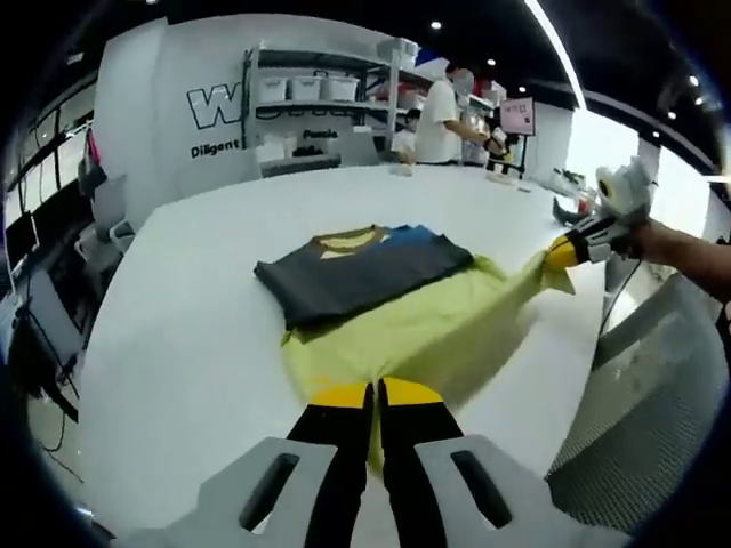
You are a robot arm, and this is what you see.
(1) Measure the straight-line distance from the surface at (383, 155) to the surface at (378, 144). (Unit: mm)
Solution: 187
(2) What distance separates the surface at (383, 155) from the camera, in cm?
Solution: 247.3
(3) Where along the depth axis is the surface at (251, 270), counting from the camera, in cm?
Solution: 33.8
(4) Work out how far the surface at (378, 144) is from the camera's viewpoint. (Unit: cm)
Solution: 251.1
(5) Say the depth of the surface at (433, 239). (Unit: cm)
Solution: 42.3
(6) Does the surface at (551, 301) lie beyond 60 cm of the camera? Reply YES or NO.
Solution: NO.
